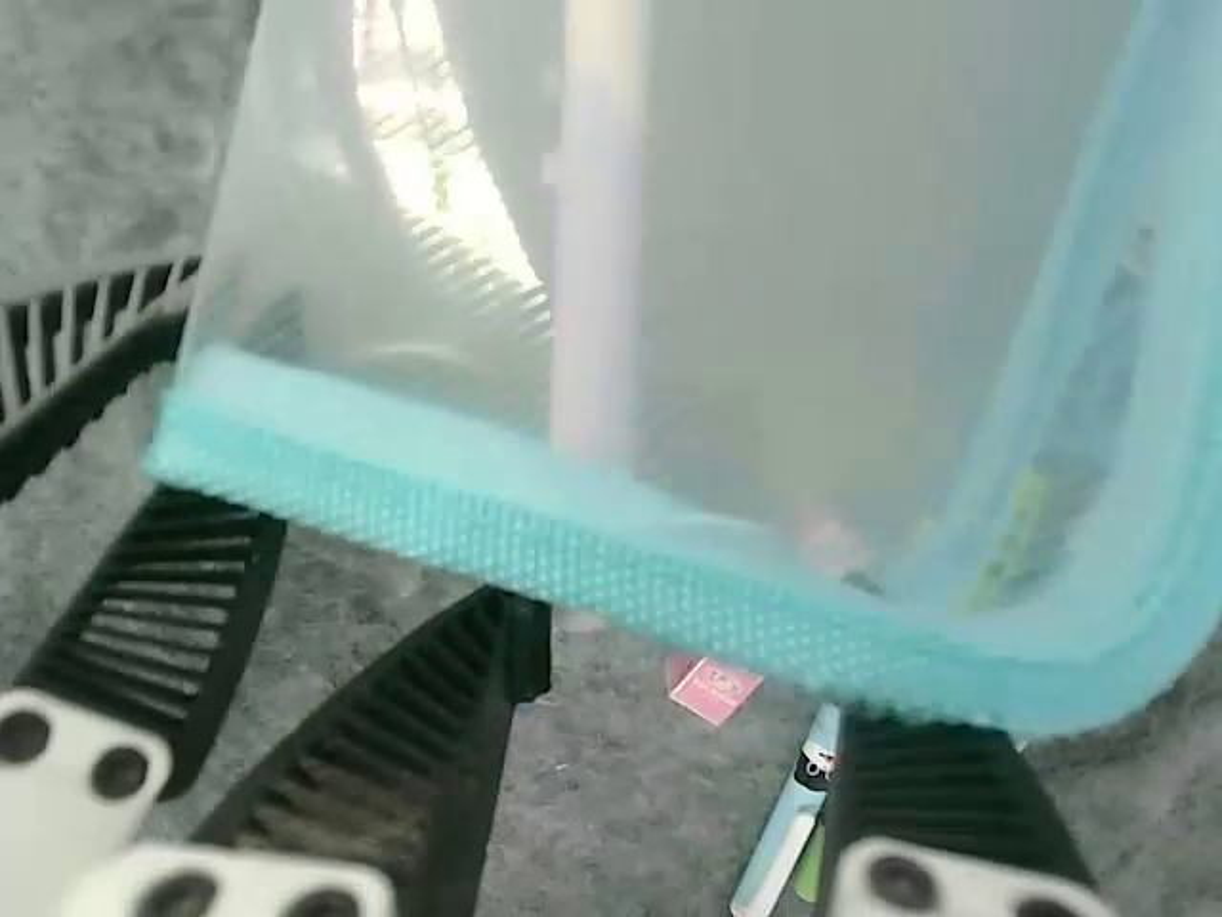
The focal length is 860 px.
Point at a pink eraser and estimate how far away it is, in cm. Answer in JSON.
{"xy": [707, 686], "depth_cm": 21.0}
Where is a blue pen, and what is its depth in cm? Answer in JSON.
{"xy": [791, 822], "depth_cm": 23.4}
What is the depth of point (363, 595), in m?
0.221
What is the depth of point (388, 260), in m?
0.184
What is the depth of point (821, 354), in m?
0.182
